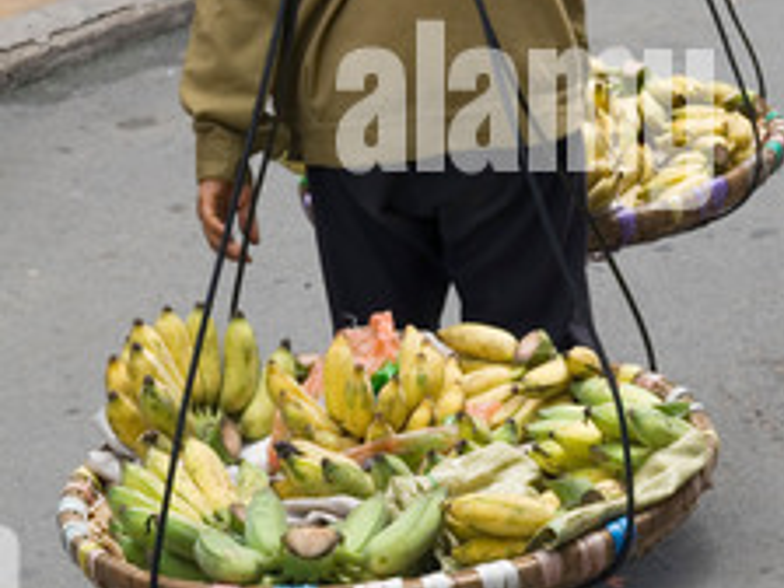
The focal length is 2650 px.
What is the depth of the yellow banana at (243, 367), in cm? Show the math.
Opposite edges: (241, 314), (236, 420)
True span ≈ 17.3 cm
Apparent span = √((241 − 236)² + (420 − 314)²) = 106 px
Depth = focal length × true span / apparent span = 2650 × 17.3 / 106 = 432.5 cm
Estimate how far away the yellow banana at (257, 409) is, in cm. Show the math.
Opposite edges: (265, 381), (243, 442)
True span ≈ 10.5 cm
Apparent span = √((265 − 243)² + (442 − 381)²) = 65 px
Depth = focal length × true span / apparent span = 2650 × 10.5 / 65 = 428.1 cm
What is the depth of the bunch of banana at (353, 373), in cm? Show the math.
Opposite edges: (303, 384), (461, 383)
True span ≈ 24.5 cm
Apparent span = √((461 − 303)² + (384 − 383)²) = 158 px
Depth = focal length × true span / apparent span = 2650 × 24.5 / 158 = 410.9 cm
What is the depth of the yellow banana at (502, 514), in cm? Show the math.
Opposite edges: (446, 512), (556, 517)
True span ≈ 15.8 cm
Apparent span = √((556 − 446)² + (517 − 512)²) = 110 px
Depth = focal length × true span / apparent span = 2650 × 15.8 / 110 = 380.6 cm
